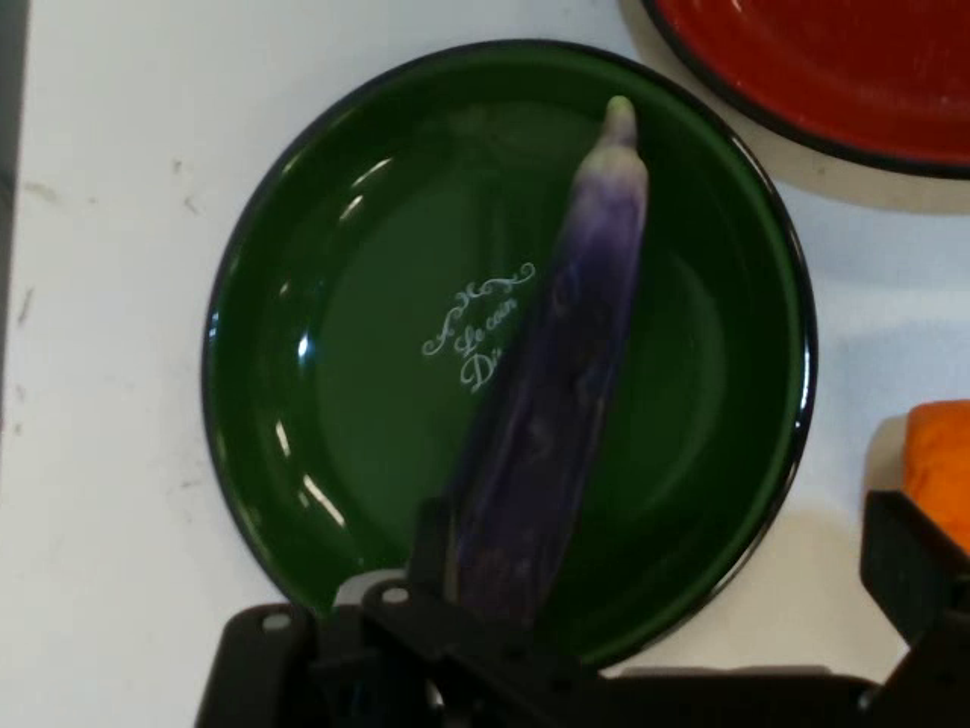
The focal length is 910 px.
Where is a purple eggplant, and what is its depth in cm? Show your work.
Pixel: (534, 440)
Edge pixels: (512, 343), (615, 379)
Apparent size = sqrt((615 - 512)^2 + (379 - 343)^2) = 109 px
Physical size: about 3.7 cm
Distance from the camera = focal length * physical size / apparent size = 910 * 3.7 / 109 = 30.9 cm
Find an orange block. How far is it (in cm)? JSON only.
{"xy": [937, 425], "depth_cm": 25.3}
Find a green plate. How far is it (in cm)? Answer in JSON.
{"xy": [385, 258], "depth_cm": 36.8}
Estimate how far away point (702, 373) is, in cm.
32.0
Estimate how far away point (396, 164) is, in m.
0.366
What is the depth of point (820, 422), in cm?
30.8
